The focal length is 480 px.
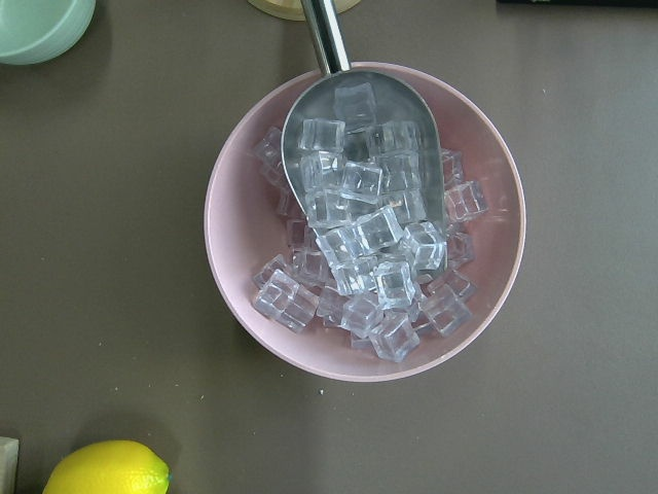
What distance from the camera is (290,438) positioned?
0.385 metres

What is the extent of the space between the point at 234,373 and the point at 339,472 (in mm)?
116

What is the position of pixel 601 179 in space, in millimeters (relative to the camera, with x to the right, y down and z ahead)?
(219, -53, 383)

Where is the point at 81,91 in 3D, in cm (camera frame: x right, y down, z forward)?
(-21.6, -13.4, 41.2)

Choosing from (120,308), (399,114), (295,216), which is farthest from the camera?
(120,308)

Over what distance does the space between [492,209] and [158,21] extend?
0.323 m

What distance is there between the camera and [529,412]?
37.6cm

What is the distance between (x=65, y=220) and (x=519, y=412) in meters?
0.408

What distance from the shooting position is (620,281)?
0.377 m

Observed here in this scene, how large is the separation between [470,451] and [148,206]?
0.331 metres

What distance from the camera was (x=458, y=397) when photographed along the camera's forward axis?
38.0cm

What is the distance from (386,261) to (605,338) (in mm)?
205

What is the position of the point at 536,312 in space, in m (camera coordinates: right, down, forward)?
(0.164, 0.053, 0.380)

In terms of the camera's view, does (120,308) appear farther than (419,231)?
Yes

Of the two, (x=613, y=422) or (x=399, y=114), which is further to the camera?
(x=613, y=422)

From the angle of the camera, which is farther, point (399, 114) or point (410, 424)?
point (410, 424)

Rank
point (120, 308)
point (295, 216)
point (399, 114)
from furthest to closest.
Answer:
point (120, 308), point (295, 216), point (399, 114)

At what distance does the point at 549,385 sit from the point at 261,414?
9.11 inches

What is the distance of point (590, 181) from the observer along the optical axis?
38.3 centimetres

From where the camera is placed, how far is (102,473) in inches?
13.32

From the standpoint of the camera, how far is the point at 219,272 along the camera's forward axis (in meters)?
0.301

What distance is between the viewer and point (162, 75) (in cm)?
40.9

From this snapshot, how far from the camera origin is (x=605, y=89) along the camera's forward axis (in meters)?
0.386
